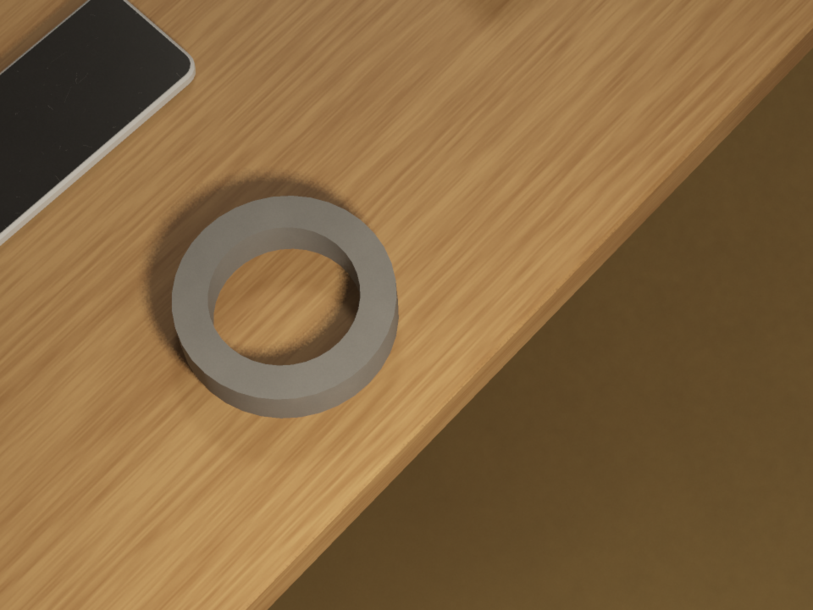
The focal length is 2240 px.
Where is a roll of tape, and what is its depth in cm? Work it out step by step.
Location: (261, 237)
Edges: (176, 331), (396, 282)
Apparent size = sqrt((396 - 176)^2 + (331 - 282)^2) = 225 px
Physical size: about 11.1 cm
Distance from the camera = focal length * physical size / apparent size = 2240 * 11.1 / 225 = 110.5 cm
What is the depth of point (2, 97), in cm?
118.7
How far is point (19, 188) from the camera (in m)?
1.162
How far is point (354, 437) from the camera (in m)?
1.104
